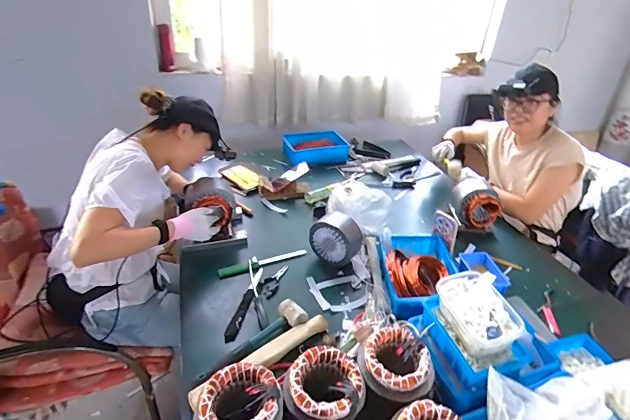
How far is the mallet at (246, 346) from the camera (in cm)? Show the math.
Edges: (193, 381), (307, 313)
Physical size ≈ 31.1 cm
Apparent size = √((307 - 193)² + (381 - 313)²) = 133 px
Focal length ≈ 370 px
Distance from the camera = focal length · physical size / apparent size = 370 · 31.1 / 133 = 86.5 cm
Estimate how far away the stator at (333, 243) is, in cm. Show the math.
Edges: (318, 220), (354, 256)
Physical size ≈ 15.9 cm
Apparent size = √((354 - 318)² + (256 - 220)²) = 51 px
Distance from the camera = focal length · physical size / apparent size = 370 · 15.9 / 51 = 115.4 cm
